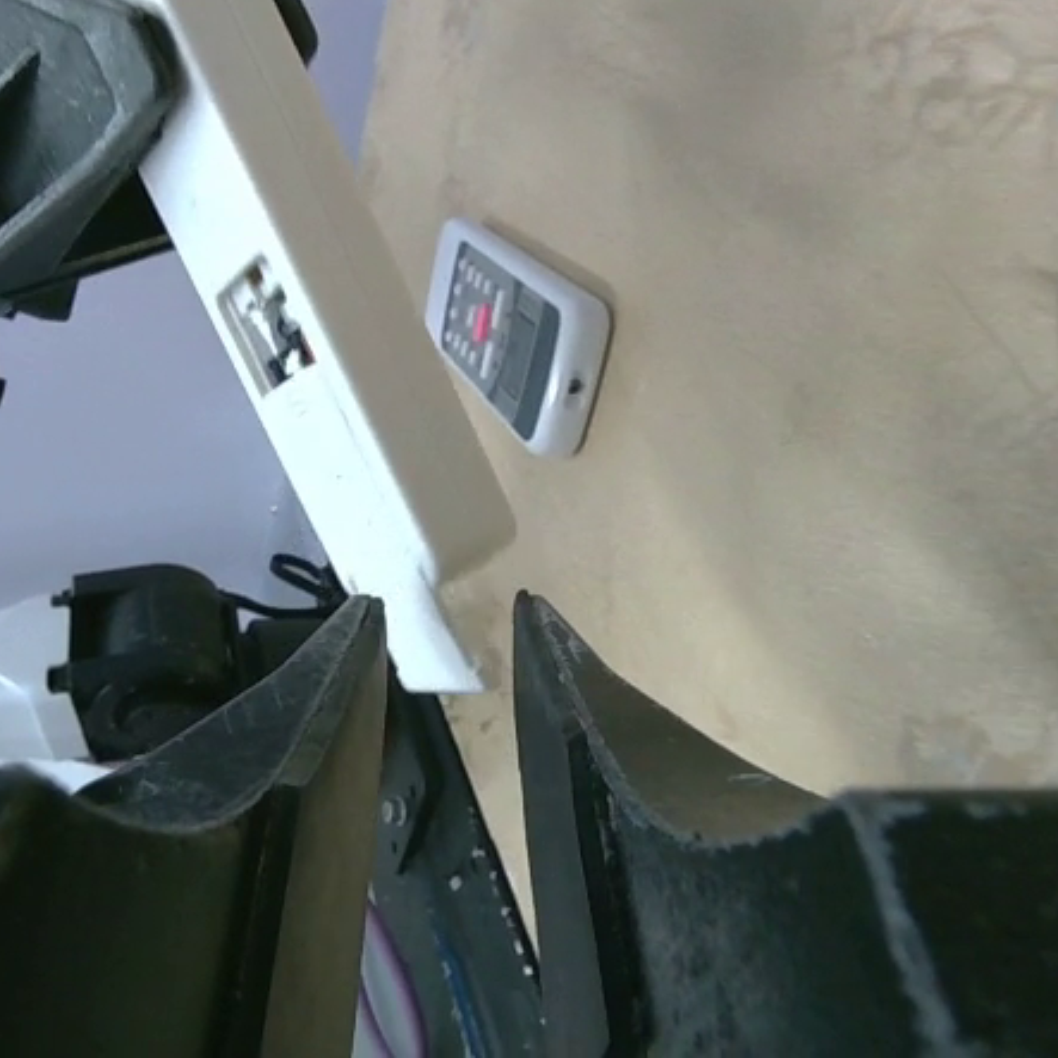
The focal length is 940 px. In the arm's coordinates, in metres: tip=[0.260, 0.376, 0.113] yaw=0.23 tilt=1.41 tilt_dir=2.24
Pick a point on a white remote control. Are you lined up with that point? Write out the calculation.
White remote control: at (521, 330)
Spot straight below the gripper: (453, 612)
Error right in the picture ≈ -0.126 m (measured parallel to the ground, though from here the point appears right of the landing spot)
Error up in the picture ≈ 0.110 m
Picture right, in the arm's axes = (cos(yaw), sin(yaw)) = (cos(0.23), sin(0.23)) = (0.974, 0.228)
Picture up, in the arm's axes = (-sin(yaw), cos(yaw)) = (-0.228, 0.974)
Move = error right × picture right + error up × picture up = -0.126 × (0.974, 0.228) + 0.110 × (-0.228, 0.974) = (-0.148, 0.078) m
Goal = tip + move = (0.260, 0.376) + (-0.148, 0.078) = (0.112, 0.454) m
Distance to move = √((-0.148)² + 0.078²) = 0.167 m
Lined up (within 0.02 m)? 0.167 ≥ 0.02, so no
